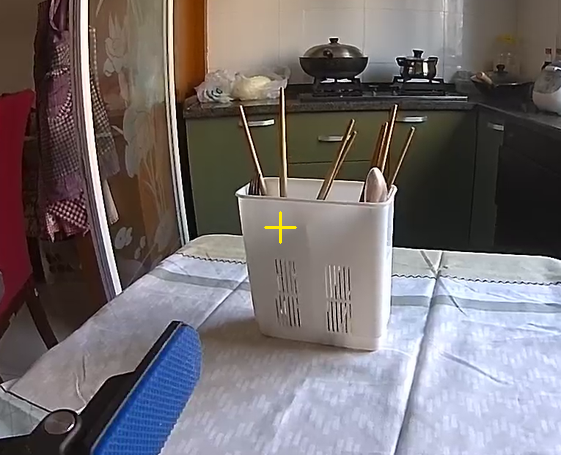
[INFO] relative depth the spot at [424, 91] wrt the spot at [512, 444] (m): 1.65
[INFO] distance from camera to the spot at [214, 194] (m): 1.97
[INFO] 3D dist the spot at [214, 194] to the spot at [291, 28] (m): 0.96
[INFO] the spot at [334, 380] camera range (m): 0.39
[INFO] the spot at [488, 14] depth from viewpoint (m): 2.10
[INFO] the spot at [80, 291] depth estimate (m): 2.04
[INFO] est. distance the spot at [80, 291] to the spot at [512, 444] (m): 2.11
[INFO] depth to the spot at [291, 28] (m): 2.19
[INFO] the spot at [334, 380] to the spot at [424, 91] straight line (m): 1.83
